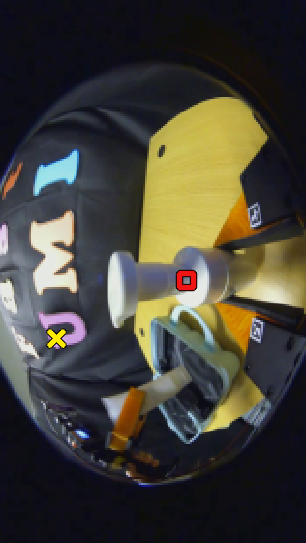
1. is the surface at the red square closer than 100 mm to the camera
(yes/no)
Yes
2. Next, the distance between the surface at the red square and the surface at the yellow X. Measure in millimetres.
964 mm
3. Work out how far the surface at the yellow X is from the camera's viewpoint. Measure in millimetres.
600 mm
